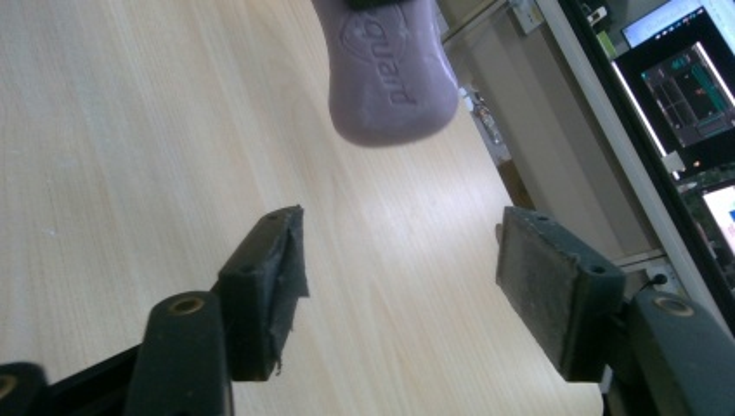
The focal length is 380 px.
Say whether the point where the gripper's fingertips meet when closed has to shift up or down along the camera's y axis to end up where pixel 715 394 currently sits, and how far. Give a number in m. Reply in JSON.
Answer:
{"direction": "down", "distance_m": 0.017}

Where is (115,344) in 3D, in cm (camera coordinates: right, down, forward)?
(-10.6, 5.8, 15.8)

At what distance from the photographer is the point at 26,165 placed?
6.28 inches

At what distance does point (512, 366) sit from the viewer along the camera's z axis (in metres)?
0.381

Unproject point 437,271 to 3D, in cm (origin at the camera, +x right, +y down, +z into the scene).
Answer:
(6.5, 5.9, 34.9)

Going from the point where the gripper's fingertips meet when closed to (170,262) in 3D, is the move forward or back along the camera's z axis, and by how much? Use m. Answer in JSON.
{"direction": "forward", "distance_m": 0.074}

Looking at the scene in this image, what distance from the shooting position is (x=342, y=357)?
237 millimetres

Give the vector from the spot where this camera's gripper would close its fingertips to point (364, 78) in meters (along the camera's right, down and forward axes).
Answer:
(-0.009, -0.050, 0.015)

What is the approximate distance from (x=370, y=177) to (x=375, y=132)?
195mm

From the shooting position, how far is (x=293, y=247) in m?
0.089

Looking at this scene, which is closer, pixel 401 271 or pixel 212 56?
pixel 212 56

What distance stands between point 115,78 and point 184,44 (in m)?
0.057

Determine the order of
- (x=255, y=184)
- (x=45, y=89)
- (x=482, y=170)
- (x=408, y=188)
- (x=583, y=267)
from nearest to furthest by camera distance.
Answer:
(x=583, y=267) → (x=45, y=89) → (x=255, y=184) → (x=408, y=188) → (x=482, y=170)

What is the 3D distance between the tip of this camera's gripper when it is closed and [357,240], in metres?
0.177

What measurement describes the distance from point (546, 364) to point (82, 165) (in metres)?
0.480

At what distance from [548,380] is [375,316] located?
0.924 ft

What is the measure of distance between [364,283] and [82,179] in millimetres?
179

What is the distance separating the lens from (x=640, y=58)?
3.414 feet

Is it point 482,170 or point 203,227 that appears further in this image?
point 482,170

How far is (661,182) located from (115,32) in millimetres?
1053

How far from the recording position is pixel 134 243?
0.177m

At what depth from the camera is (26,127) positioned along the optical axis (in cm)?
16.5

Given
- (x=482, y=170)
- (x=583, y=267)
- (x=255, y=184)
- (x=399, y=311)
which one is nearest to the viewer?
(x=583, y=267)

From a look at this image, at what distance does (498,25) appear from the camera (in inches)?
42.52

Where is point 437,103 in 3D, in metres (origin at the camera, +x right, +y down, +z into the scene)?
(0.025, -0.037, 0.132)

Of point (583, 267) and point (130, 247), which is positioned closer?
point (583, 267)

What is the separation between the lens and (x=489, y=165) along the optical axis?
21.46 inches
